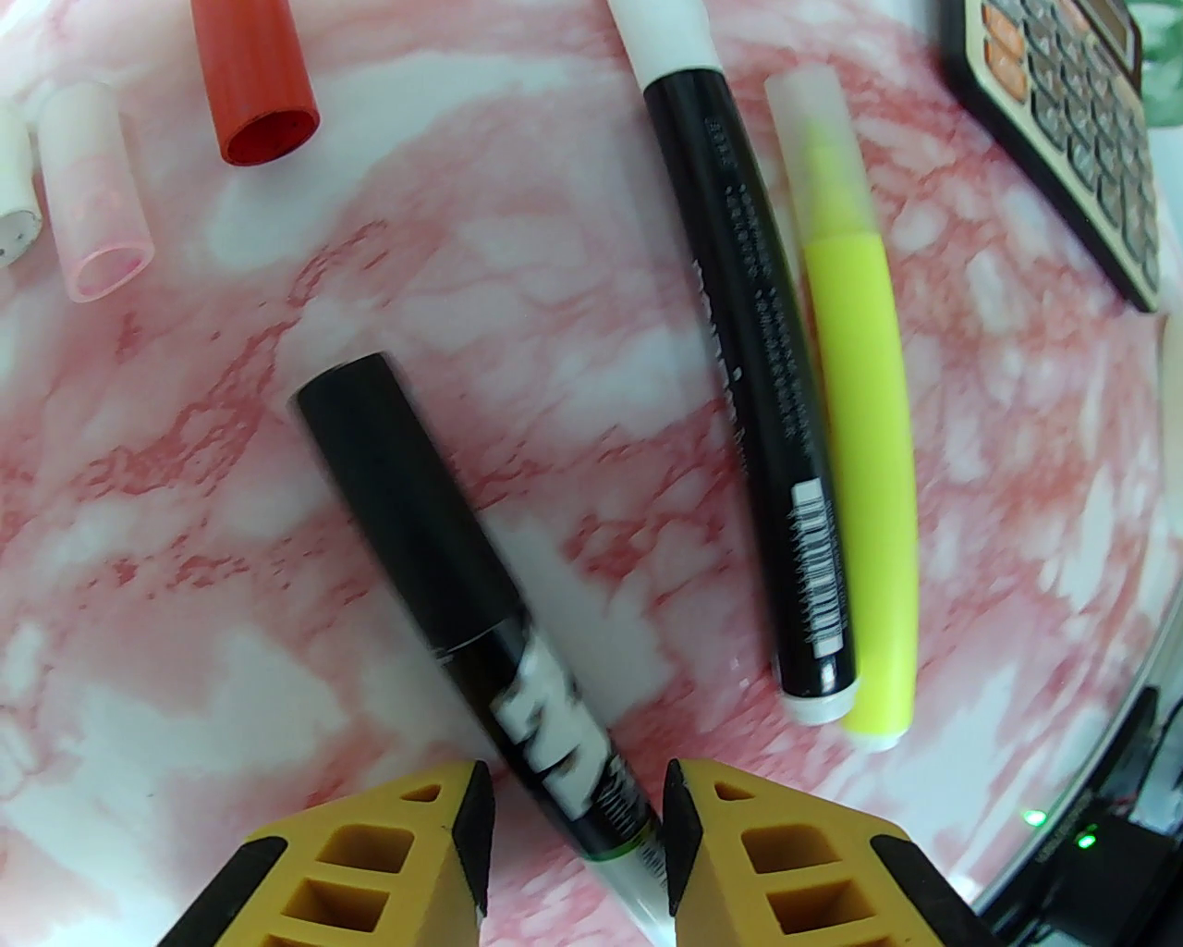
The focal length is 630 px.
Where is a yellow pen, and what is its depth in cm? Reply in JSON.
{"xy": [859, 462], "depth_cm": 10.0}
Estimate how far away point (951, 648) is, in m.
0.125
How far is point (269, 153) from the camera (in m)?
0.075
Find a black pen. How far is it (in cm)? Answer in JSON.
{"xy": [749, 369], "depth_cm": 9.0}
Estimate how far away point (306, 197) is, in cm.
8.0
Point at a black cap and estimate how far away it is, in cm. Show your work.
Position in the image: (405, 498)
Edges: (333, 369), (480, 633)
Size in pixels = √((480 − 333)² + (633 − 369)²) = 302 px
True size ≈ 3.8 cm
Depth = focal length × true size ÷ size in pixels = 630 × 3.8 ÷ 302 = 7.9 cm
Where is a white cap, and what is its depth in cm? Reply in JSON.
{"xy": [666, 26], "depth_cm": 8.2}
